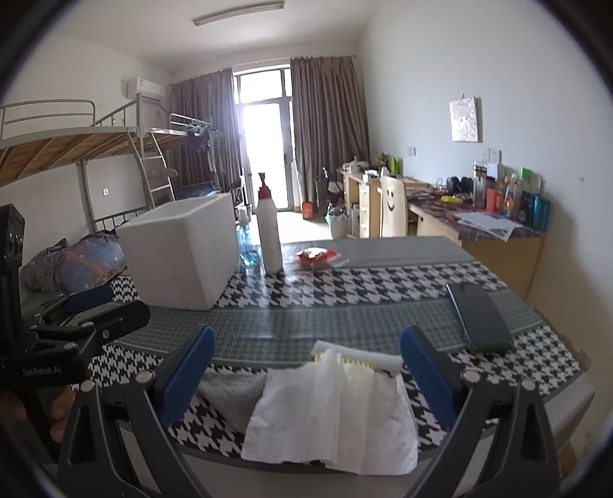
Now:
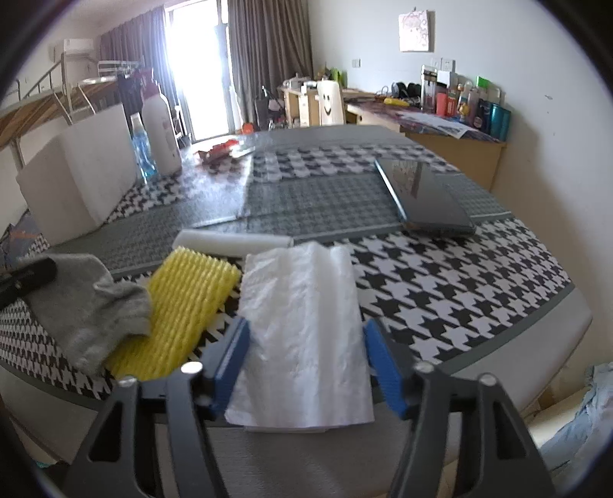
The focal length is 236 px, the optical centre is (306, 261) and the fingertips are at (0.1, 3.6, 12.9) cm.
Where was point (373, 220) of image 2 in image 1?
[448, 341]
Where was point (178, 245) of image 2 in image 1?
[317, 353]
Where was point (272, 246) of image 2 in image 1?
[393, 365]
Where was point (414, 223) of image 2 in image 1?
[475, 345]
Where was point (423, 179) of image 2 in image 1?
[481, 304]
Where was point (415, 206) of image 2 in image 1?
[475, 330]
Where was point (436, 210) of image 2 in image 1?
[489, 333]
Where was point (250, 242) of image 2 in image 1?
[376, 359]
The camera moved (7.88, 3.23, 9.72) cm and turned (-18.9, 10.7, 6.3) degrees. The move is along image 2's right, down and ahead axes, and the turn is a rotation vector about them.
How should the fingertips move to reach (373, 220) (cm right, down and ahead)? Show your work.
Match in image 1: (448, 341)
Lens distortion: too large to triangulate
Depth ~ 20.6 cm
Right of the camera ~ 6.1 cm
Down from the camera ~ -3.7 cm
From the fingertips = (right, down, depth) - fingertips = (6.1, -3.7, 20.6) - (0.1, 3.6, 12.9) = (6.0, -7.3, 7.7) cm
Between the fingers? no
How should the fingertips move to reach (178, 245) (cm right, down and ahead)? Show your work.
Match in image 1: (317, 353)
Lens distortion: too large to triangulate
Depth ~ 18.3 cm
Right of the camera ~ -11.2 cm
Down from the camera ~ -1.4 cm
From the fingertips = (right, down, depth) - fingertips = (-11.2, -1.4, 18.3) - (0.1, 3.6, 12.9) = (-11.3, -5.0, 5.4) cm
Between the fingers? no
